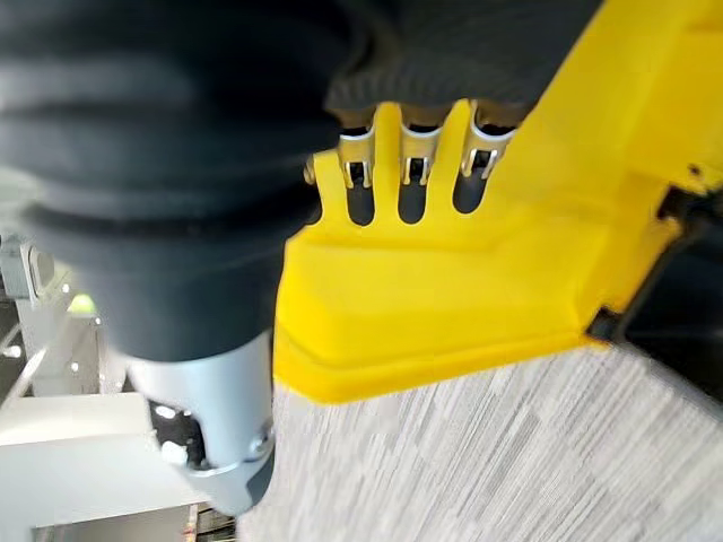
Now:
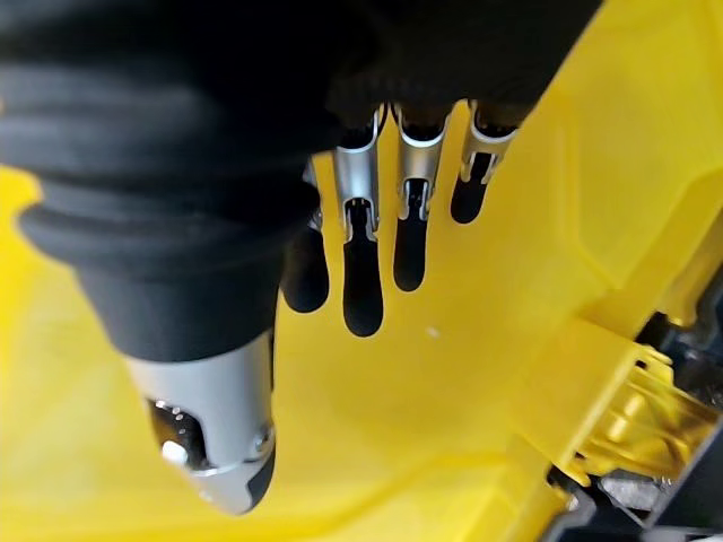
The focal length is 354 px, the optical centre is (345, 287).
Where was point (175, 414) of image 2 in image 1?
on the gripper
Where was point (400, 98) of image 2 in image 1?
on the gripper
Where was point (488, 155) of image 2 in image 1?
on the gripper
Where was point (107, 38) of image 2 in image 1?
on the gripper
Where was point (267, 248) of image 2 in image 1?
on the gripper
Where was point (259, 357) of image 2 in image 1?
on the gripper
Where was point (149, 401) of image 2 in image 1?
on the gripper
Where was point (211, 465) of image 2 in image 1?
on the gripper
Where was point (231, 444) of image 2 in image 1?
on the gripper
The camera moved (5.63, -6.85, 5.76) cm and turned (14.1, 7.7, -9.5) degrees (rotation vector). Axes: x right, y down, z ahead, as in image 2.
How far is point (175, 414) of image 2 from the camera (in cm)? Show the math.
Same point in image 1: it moves with the camera, so can't triangulate
Estimated depth ≈ 7.0 cm
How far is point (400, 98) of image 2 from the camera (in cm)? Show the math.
Same point in image 1: it moves with the camera, so can't triangulate
Estimated depth ≈ 6.5 cm
